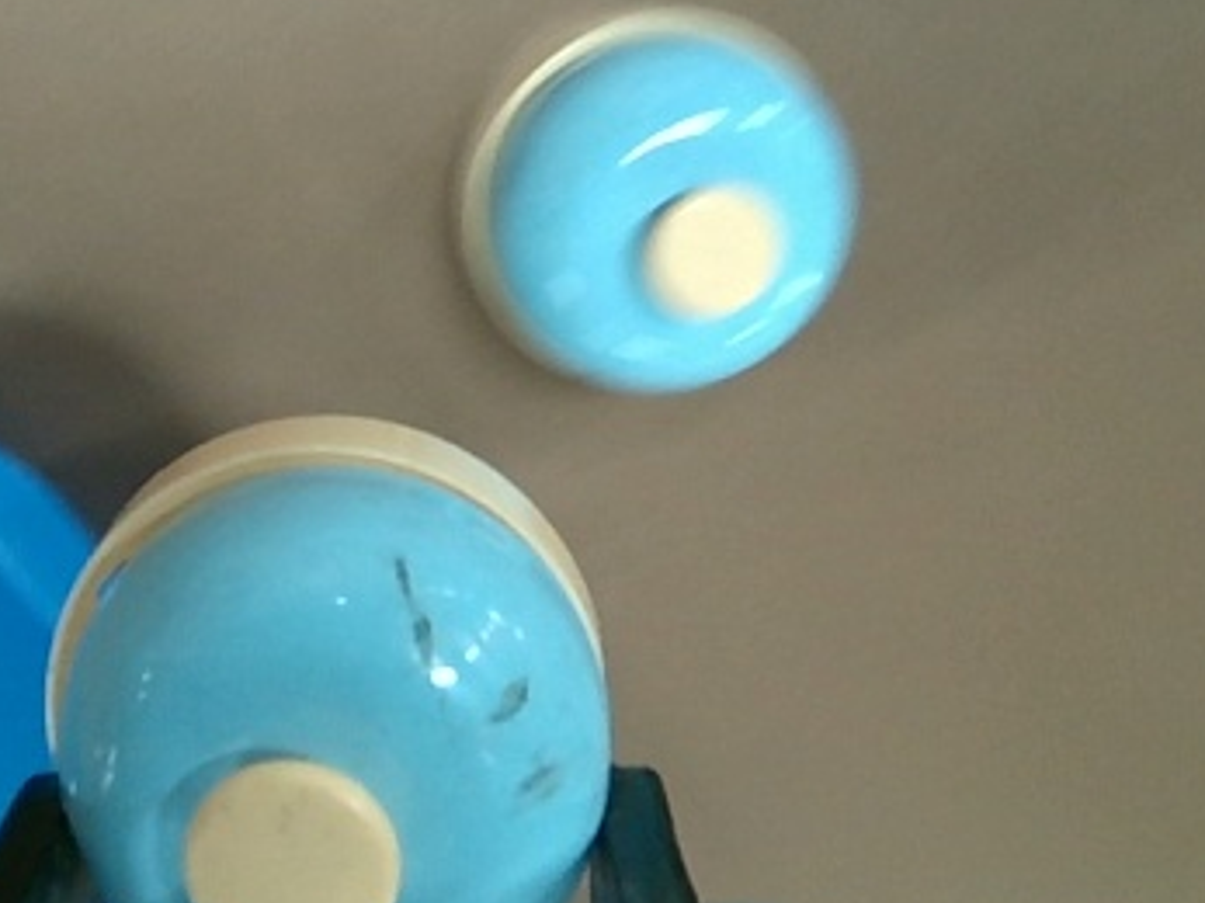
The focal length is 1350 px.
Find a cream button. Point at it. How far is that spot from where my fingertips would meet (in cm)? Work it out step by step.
Where the fingertips would meet: pixel (339, 828), depth ≈ 16.4 cm
Cream button: pixel (293, 863), depth ≈ 11.9 cm
Forward = object depth − fingertip depth = 11.9 − 16.4 = -4.5 cm
Right of the fingertips ≈ -0.1 cm
Down from the fingertips ≈ -1.3 cm
Straight-line distance = √(forward² + right² + down²) = √((-4.5)² + (-0.1)² + (-1.3)²) = 4.7 cm
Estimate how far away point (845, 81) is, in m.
0.239
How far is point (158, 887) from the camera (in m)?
0.126
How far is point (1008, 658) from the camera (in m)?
0.284
